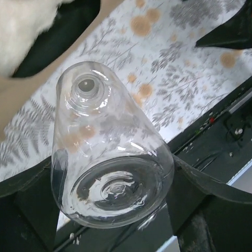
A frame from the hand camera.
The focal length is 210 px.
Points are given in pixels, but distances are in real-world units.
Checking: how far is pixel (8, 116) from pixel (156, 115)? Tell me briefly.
The estimated distance from pixel (156, 115) to pixel (8, 116) is 276 millimetres.
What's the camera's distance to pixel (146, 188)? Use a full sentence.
From the viewpoint of this photo, pixel (146, 188) is 121 millimetres away.
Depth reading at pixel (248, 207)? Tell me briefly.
The scene depth at pixel (248, 207) is 48 millimetres.
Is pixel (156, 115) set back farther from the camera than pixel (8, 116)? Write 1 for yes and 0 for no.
1
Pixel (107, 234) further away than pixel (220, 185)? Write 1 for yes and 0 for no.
1
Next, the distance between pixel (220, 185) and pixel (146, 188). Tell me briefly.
Pixel (220, 185) and pixel (146, 188) are 47 millimetres apart.
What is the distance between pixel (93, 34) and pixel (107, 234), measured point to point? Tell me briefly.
The Euclidean distance from pixel (93, 34) to pixel (107, 234) measures 392 millimetres.
